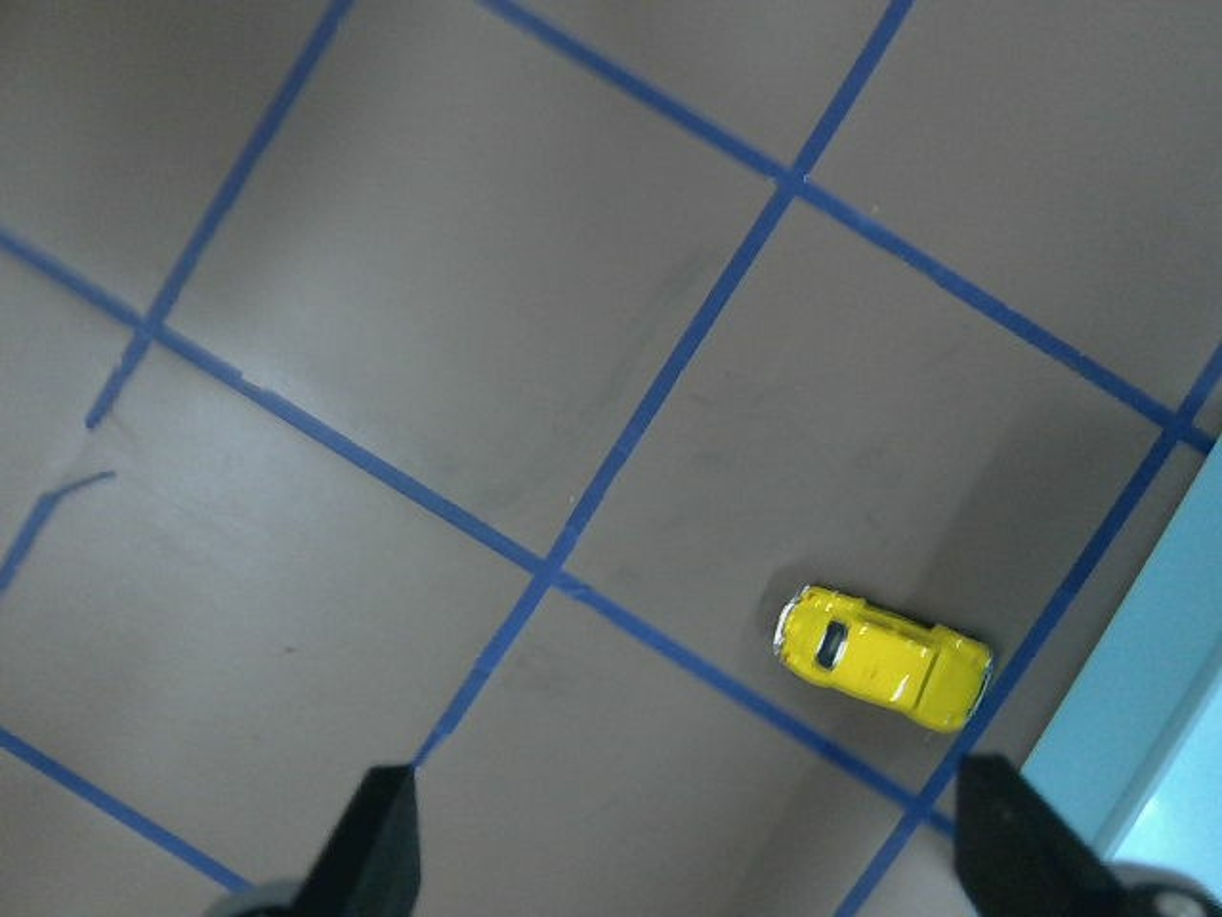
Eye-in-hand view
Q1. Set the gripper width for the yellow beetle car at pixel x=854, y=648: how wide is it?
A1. Approximately 46 mm.

